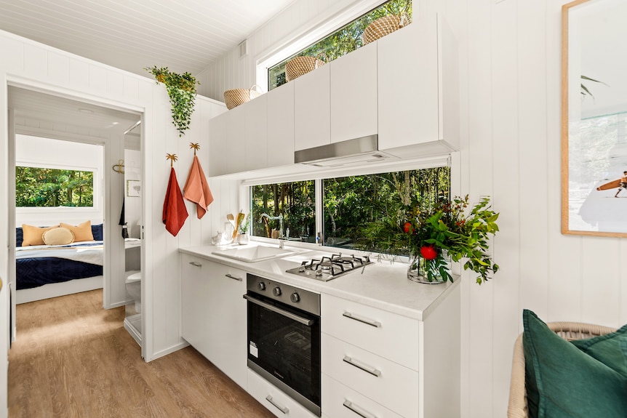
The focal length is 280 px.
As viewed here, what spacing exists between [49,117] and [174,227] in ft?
8.37

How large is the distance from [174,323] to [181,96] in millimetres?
2052

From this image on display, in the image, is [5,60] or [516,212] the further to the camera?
[5,60]

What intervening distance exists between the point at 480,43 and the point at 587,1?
15.9 inches

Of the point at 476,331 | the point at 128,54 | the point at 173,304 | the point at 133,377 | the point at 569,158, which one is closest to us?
the point at 569,158

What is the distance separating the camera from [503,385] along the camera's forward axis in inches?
56.5

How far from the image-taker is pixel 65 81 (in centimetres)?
195

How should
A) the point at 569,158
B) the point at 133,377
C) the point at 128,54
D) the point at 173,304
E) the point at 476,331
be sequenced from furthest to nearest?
the point at 128,54 > the point at 173,304 > the point at 133,377 > the point at 476,331 > the point at 569,158

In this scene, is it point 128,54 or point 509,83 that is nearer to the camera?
point 509,83

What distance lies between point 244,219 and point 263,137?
43.8 inches

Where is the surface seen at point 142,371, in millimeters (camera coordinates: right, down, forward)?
(-1353, 1292, 2240)

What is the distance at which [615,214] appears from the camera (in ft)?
3.76

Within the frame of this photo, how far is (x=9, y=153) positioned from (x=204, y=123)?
62.8 inches

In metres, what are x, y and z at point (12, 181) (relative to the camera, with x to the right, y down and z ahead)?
(-2.65, -0.24, 2.48)

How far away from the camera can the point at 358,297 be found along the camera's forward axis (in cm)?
123

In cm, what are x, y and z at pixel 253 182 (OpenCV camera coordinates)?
(-62, -27, 292)

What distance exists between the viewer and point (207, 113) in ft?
9.20

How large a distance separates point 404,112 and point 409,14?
98 centimetres

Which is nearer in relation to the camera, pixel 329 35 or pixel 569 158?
pixel 569 158

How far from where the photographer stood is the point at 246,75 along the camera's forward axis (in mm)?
3031

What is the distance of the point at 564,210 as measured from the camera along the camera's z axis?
125 cm

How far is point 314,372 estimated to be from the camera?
144cm

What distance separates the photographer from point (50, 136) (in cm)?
367
